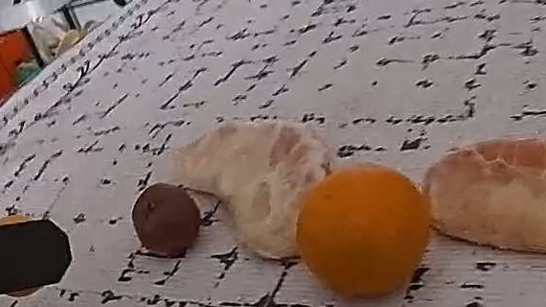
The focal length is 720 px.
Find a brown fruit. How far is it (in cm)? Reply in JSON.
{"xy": [167, 220], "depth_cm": 24.5}
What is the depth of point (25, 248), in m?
0.158
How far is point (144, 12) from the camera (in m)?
0.511
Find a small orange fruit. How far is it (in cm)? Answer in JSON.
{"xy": [363, 228], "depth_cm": 19.3}
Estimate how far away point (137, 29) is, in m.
0.483
